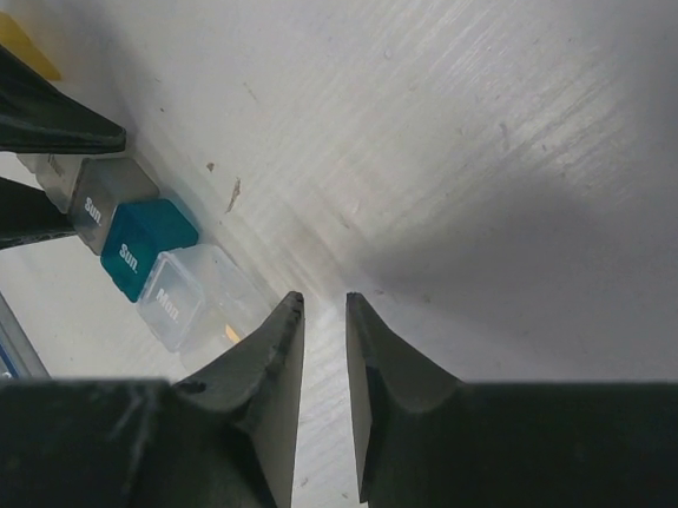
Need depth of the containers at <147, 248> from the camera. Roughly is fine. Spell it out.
One hundred eighty-four millimetres
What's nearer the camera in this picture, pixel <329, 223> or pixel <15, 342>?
Pixel <329, 223>
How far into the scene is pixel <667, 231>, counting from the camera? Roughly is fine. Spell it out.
One hundred eleven millimetres
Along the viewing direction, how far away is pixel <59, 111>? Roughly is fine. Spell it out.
One hundred eighty-five millimetres
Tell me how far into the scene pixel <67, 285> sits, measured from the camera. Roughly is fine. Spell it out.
Two hundred seventy-four millimetres
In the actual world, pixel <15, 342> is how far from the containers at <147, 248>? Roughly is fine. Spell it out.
Two hundred fifty millimetres
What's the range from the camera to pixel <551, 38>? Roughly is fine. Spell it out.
One hundred fourteen millimetres
